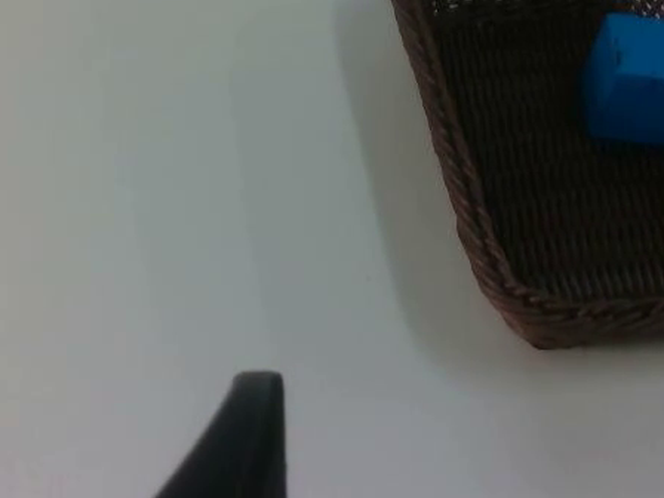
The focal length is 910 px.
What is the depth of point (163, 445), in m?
0.415
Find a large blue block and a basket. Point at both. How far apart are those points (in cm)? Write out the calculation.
Large blue block: at (642, 80), depth ≈ 48.4 cm
Basket: at (436, 108), depth ≈ 45.8 cm
Difference in the image plane ≈ 11.3 cm
Depth difference = 48.4 − 45.8 = 2.6 cm
Total distance = √(difference in the image plane² + depth difference²) = √(11.3² + 2.6²) = 11.6 cm
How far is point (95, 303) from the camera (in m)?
0.464
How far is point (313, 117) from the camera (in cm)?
55.2
